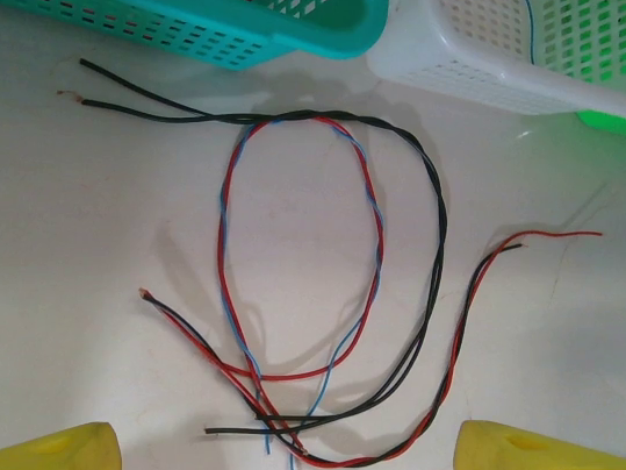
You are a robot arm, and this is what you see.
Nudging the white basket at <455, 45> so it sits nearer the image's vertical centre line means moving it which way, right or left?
left
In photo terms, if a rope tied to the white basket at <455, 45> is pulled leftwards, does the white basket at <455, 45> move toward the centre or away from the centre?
toward the centre
